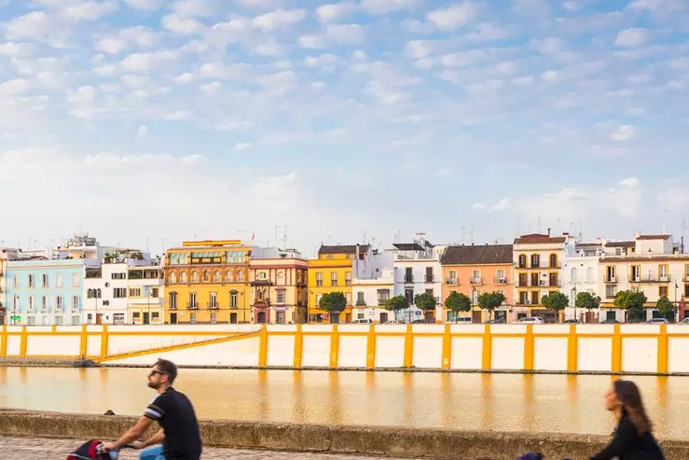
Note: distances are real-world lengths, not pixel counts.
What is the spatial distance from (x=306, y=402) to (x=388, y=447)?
3798 centimetres

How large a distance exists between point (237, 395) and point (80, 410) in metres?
12.8

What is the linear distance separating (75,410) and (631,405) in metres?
44.1

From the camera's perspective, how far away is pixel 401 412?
47.8m

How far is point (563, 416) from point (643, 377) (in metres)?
31.4

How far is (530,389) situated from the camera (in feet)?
210

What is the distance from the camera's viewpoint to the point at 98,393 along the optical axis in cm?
6075

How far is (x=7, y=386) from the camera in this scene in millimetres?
66971

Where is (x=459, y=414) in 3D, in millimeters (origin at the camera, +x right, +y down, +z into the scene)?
(4361, 7037, 47285)

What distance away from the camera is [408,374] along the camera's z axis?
258 ft

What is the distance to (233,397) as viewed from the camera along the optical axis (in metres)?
58.3

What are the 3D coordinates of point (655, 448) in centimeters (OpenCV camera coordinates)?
(171, 120, 685)

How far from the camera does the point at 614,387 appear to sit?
712 cm

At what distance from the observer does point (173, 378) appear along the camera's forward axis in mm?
7964

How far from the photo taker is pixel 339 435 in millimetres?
16945

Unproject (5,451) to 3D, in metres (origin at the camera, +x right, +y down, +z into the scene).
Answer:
(-4.71, 3.07, 17.02)
